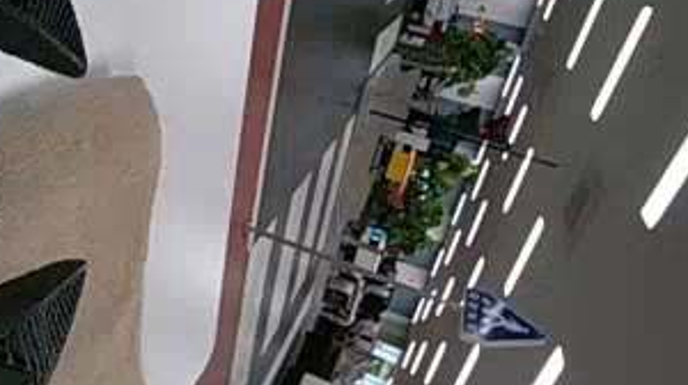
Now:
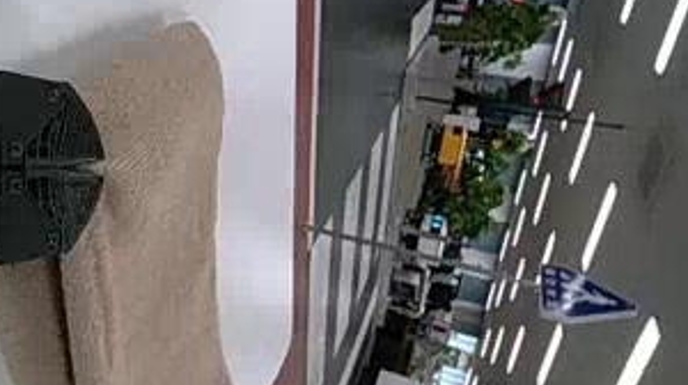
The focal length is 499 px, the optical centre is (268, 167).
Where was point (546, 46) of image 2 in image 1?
[499, 80]
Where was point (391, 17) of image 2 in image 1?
[357, 30]
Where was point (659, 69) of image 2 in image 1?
[594, 115]
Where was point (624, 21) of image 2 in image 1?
[570, 67]
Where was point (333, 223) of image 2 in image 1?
[276, 226]
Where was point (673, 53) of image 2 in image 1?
[608, 102]
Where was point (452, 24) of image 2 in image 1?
[416, 45]
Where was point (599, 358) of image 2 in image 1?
[508, 380]
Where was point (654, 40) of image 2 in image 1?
[593, 88]
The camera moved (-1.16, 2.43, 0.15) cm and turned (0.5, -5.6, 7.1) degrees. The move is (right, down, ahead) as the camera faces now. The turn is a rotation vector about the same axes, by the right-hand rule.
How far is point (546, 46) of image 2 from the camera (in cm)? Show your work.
In image 1: (499, 80)
Lens distortion: small
Corrected for the turn = (499, 80) rotated by (-0.5, 5.6, -7.1) degrees = (547, 48)
Parallax in y = 48 - 46 = 2 px, too small to triangulate
Depth by eye ≈ 1185.5 cm
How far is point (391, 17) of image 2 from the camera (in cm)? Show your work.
In image 1: (357, 30)
Lens distortion: small
Corrected for the turn = (357, 30) rotated by (-0.5, 5.6, -7.1) degrees = (390, 19)
Parallax in y = 19 - 17 = 2 px, too small to triangulate
Depth by eye ≈ 514.3 cm
